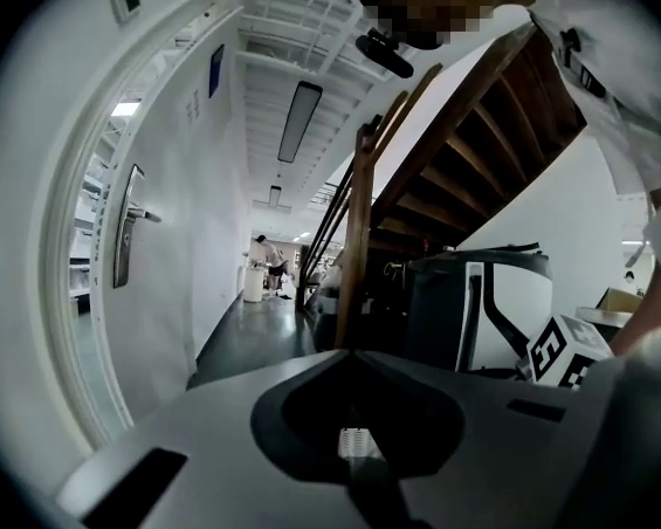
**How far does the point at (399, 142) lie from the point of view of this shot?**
117.1 centimeters

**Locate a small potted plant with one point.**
small potted plant not visible

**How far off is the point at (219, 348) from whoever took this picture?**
154.0 centimeters

